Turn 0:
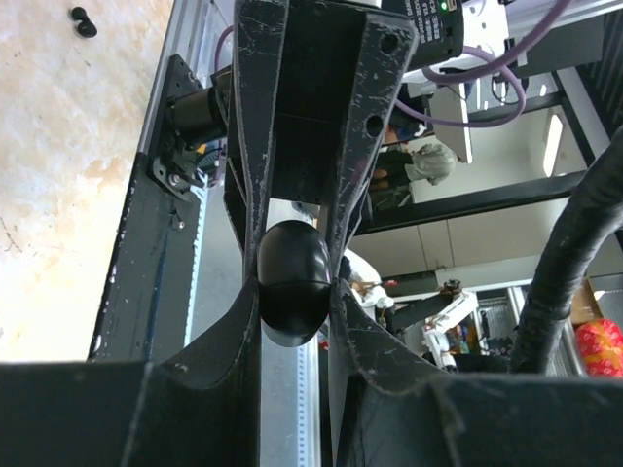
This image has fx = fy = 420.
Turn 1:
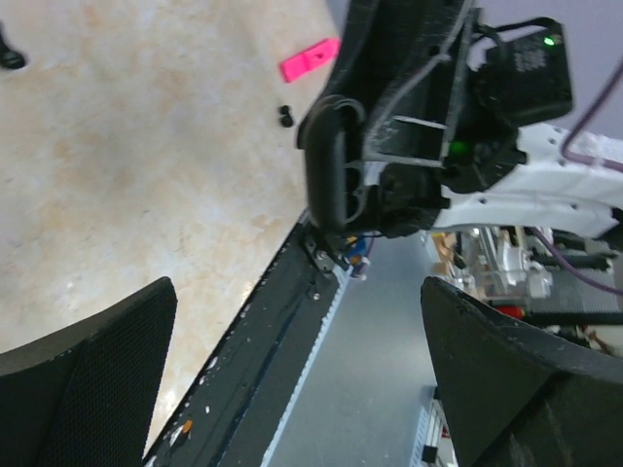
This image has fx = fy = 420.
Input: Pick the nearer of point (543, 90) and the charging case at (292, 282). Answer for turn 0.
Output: I'd say the charging case at (292, 282).
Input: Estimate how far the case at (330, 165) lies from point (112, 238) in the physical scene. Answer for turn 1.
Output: The distance is about 0.200 m.
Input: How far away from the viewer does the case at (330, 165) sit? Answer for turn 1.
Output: About 0.195 m.
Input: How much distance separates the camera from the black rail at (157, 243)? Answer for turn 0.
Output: It's roughly 0.449 m from the lens.
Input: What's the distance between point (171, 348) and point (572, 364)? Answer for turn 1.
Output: 0.321 m
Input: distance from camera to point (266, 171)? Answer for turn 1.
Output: About 0.481 m.
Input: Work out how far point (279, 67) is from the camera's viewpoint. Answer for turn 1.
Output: Roughly 0.526 m from the viewpoint.
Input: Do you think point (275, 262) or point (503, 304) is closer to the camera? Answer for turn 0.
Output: The closer one is point (275, 262).
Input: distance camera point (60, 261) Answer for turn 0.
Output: The camera is 0.331 m from point (60, 261).
